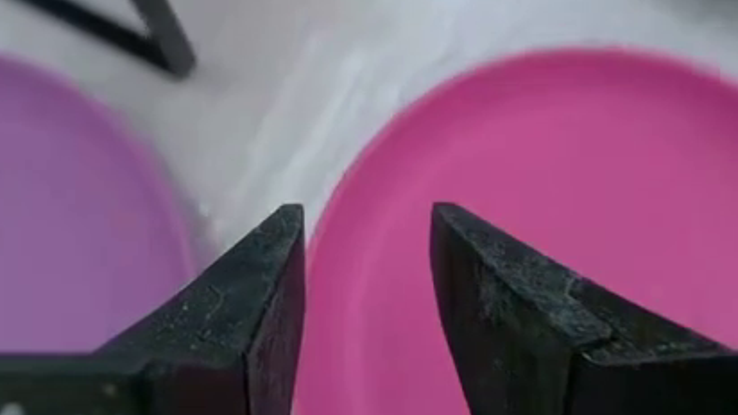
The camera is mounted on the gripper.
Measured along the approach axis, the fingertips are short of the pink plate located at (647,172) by 10.8 centimetres.
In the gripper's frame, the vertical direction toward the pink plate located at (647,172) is down.
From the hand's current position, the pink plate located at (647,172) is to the right.
